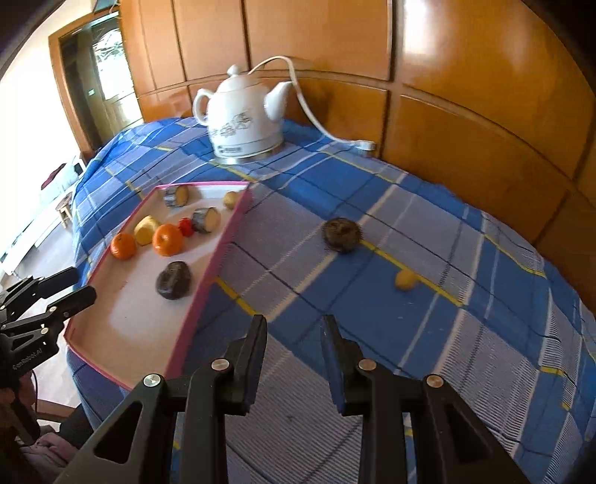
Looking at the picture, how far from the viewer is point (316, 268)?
260 mm

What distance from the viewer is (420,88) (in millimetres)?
264

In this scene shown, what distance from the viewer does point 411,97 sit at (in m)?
0.292

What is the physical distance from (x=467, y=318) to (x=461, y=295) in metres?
0.032

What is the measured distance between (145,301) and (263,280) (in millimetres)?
151

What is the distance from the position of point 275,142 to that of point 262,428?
46.0 centimetres

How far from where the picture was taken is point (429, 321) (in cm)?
21.2

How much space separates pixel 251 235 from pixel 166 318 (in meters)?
0.147

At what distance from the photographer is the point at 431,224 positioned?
29.3cm

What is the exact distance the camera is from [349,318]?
0.728 ft

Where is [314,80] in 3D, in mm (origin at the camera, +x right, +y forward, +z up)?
(46, 382, 389)

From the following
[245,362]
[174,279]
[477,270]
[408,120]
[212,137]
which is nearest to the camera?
[245,362]

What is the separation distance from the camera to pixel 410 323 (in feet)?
0.700

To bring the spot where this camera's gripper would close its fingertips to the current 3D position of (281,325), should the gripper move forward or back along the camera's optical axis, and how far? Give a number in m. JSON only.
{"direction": "forward", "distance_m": 0.090}

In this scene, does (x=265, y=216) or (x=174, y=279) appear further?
(x=265, y=216)

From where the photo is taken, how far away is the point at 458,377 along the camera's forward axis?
16.8cm

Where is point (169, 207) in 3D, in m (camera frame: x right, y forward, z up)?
(-0.210, 0.340, 0.089)

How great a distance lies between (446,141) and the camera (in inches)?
11.97

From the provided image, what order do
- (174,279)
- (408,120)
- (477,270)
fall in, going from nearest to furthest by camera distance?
(174,279) → (477,270) → (408,120)

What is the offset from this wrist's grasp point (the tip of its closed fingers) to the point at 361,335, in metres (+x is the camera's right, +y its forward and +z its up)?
(0.066, 0.081, -0.038)

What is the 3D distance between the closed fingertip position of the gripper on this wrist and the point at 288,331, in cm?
9.3

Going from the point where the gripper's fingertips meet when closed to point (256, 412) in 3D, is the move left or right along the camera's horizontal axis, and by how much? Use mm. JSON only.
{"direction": "left", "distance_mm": 33}

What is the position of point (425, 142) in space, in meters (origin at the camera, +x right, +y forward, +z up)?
(0.247, 0.333, 0.220)

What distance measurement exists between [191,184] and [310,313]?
0.273m

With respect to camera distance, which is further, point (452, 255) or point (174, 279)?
point (452, 255)

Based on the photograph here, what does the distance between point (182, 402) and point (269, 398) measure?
0.137 metres

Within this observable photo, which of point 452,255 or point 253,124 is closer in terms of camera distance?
point 452,255
